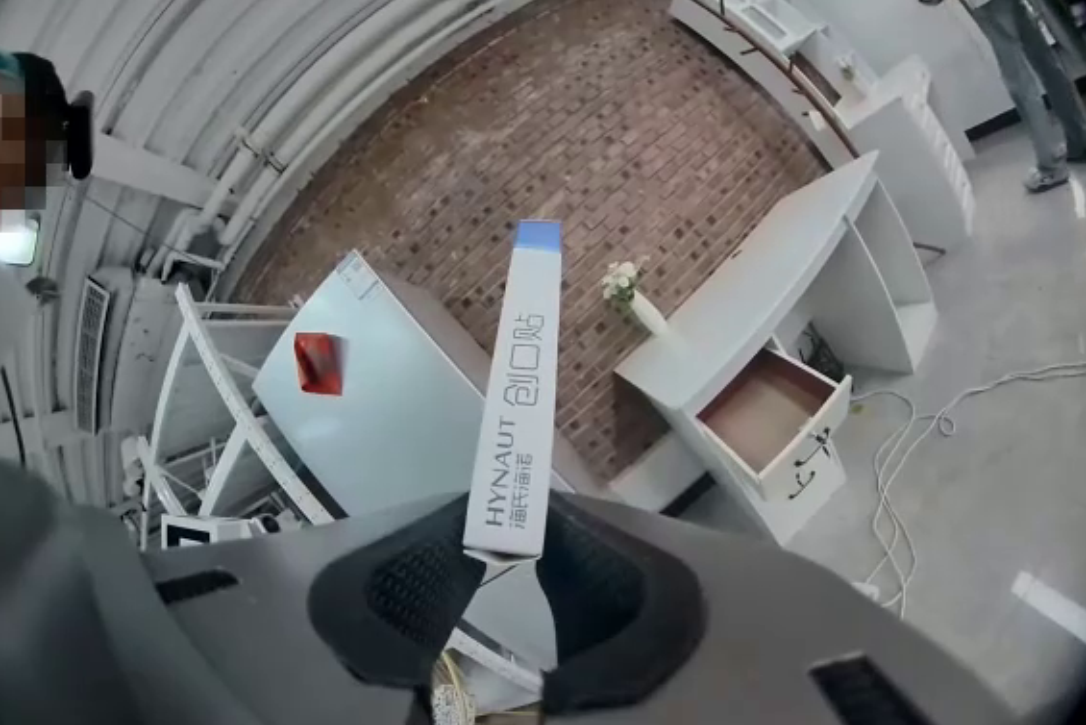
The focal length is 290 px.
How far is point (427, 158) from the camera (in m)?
1.173
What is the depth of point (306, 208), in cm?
124.0
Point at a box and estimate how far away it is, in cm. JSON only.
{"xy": [519, 389], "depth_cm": 10.0}
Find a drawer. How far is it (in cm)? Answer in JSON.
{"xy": [773, 416], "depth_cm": 61.1}
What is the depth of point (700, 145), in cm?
106.2
